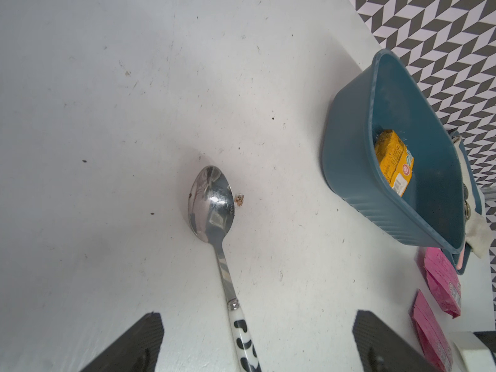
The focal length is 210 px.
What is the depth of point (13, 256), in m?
0.104
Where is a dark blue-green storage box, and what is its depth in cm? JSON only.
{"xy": [349, 135], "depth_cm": 20.3}
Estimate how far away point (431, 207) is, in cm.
32.1
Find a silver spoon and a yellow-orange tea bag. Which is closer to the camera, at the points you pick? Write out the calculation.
Silver spoon: pixel (213, 200), depth ≈ 13.9 cm
Yellow-orange tea bag: pixel (393, 161), depth ≈ 28.1 cm
Compare the depths: 13.9 < 28.1
Closer to the camera: silver spoon
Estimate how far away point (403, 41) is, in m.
0.400
